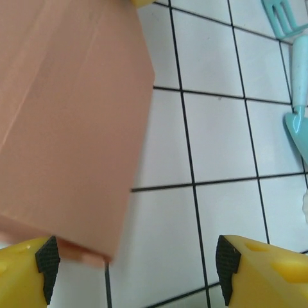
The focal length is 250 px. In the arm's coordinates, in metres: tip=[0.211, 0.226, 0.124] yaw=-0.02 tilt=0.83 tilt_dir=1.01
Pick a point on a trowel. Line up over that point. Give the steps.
Trowel: pixel (305, 131)
Where the gripper would land: (63, 232)
Error right in the image ≈ 0.325 m
Error up in the image ≈ 0.121 m
Image right, in the arm's axes = (cos(yaw), sin(yaw)) = (cos(-0.02), sin(-0.02)) = (1.000, -0.020)
Image up, in the arm's axes = (-sin(yaw), cos(yaw)) = (0.020, 1.000)
Move = error right × image right + error up × image up = 0.325 × (1.000, -0.020) + 0.121 × (0.020, 1.000) = (0.327, 0.114) m
New position = tip + move = (0.211, 0.226) + (0.327, 0.114) = (0.538, 0.340) m
Distance to move = √(0.327² + 0.114²) = 0.346 m
Lined up before moving (within 0.02 m)? 0.346 ≥ 0.02, so no
